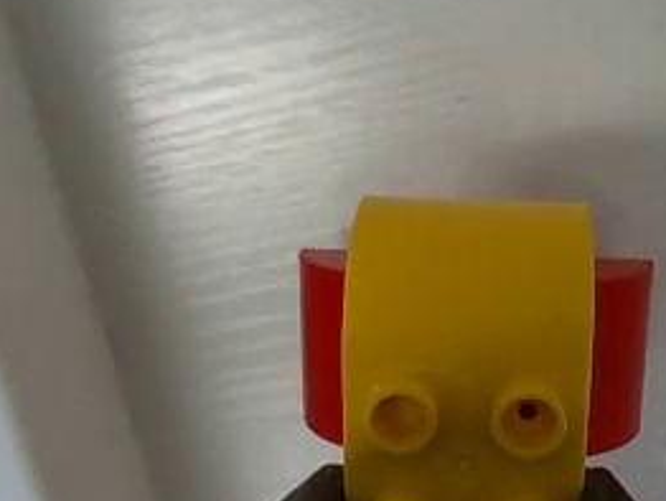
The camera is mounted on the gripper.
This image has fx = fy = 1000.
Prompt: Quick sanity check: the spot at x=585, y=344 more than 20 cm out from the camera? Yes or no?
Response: no

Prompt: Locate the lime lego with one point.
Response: I don't see a lime lego.

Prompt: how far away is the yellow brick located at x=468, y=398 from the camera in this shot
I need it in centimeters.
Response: 12.6 cm

